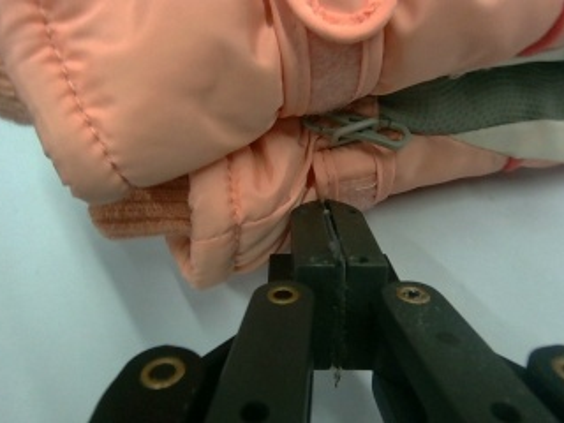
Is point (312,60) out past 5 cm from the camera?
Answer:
Yes
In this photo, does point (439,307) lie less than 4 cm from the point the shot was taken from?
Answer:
No
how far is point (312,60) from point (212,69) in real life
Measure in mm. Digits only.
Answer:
23
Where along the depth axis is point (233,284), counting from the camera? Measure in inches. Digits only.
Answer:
4.9
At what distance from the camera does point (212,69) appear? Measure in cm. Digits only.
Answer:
8.1
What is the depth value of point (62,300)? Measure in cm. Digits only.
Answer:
13.2
